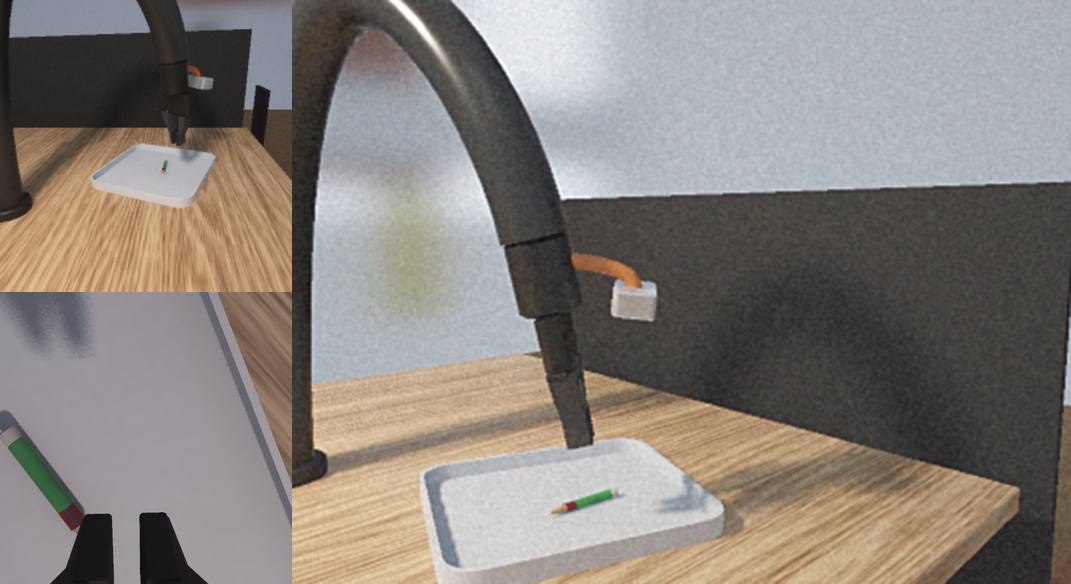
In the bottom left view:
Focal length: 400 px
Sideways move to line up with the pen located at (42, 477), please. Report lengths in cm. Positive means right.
-4.3

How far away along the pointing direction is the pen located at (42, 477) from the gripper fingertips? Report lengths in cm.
7.9

